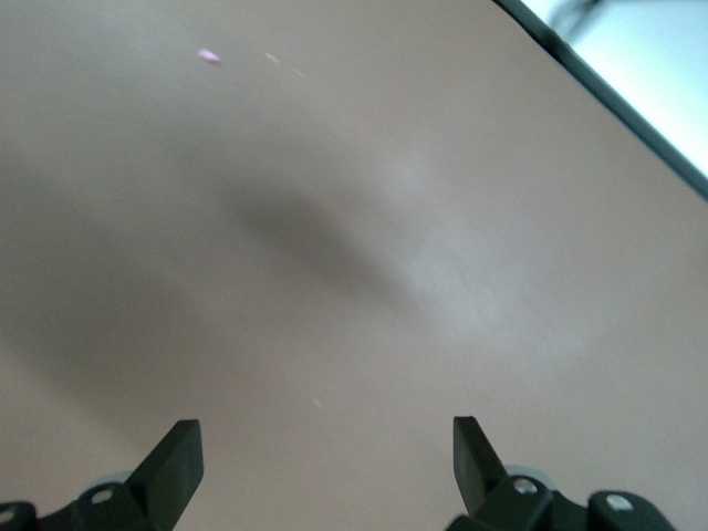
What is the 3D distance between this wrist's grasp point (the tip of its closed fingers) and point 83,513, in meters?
0.085

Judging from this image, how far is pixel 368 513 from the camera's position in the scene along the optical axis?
340mm

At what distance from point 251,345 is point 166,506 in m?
0.209

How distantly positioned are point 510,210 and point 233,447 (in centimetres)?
28.0

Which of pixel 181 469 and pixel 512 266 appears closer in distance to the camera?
pixel 181 469

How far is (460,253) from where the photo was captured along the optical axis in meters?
0.316

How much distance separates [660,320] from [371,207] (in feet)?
0.761

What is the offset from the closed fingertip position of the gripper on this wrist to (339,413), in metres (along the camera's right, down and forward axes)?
(-0.003, 0.053, 0.168)

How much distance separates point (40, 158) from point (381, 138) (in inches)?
10.04

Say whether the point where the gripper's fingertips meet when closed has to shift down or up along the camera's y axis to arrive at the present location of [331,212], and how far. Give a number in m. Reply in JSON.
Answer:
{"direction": "up", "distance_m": 0.100}

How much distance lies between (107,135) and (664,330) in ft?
1.440

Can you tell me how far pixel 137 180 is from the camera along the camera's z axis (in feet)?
1.040

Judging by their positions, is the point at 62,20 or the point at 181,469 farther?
the point at 62,20

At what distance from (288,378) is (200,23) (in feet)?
0.881

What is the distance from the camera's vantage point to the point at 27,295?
0.329 m

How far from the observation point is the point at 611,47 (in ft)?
1.001

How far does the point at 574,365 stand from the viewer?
0.322 metres

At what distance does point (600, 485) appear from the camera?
331mm

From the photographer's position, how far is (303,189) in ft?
1.031

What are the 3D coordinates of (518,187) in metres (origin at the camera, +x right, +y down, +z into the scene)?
(0.117, -0.058, 0.309)

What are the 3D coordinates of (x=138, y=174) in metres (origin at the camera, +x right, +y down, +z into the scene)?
(-0.162, -0.069, 0.317)

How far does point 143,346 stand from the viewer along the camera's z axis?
13.02 inches

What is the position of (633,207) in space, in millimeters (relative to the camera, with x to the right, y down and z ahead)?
(201, -44, 309)

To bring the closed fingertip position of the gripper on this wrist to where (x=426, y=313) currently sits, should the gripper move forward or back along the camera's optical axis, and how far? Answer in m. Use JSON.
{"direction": "forward", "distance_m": 0.158}

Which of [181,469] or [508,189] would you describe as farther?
[508,189]
